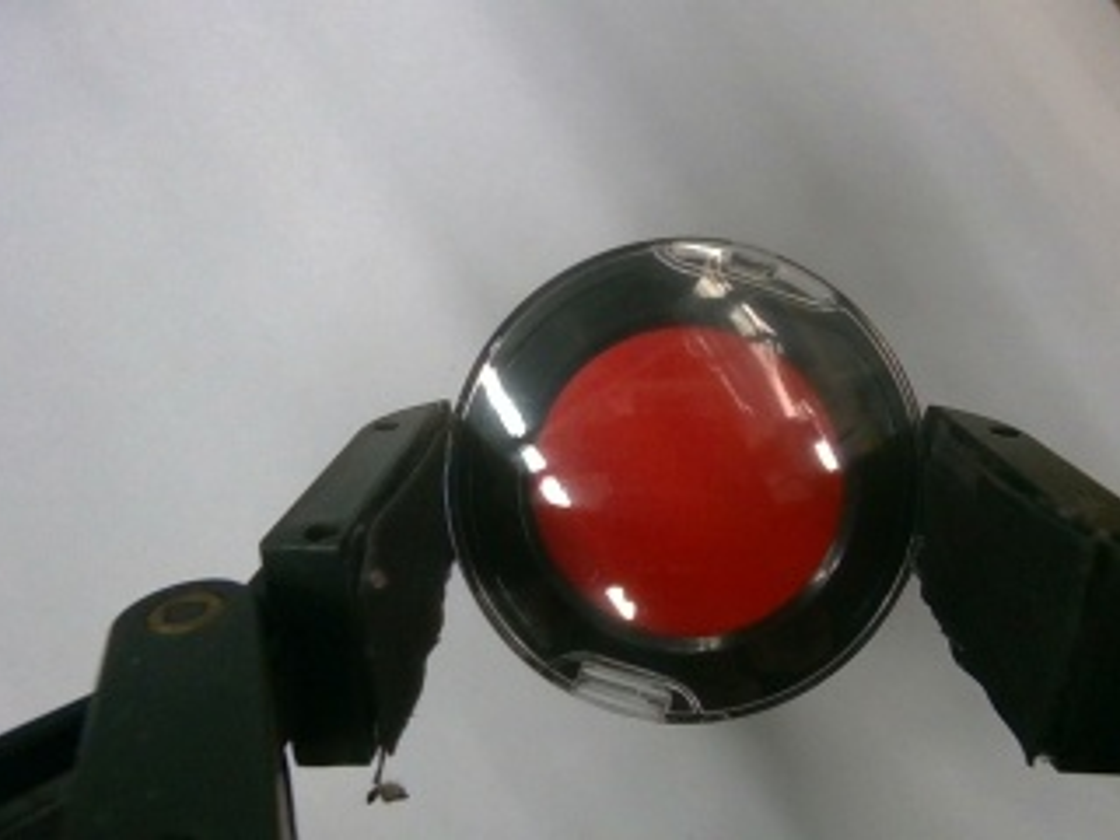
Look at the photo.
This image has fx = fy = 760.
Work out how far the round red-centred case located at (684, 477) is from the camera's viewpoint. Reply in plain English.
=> In camera coordinates, the round red-centred case located at (684, 477) has a depth of 8.4 cm.
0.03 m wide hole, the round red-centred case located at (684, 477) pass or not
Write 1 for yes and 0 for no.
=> 0
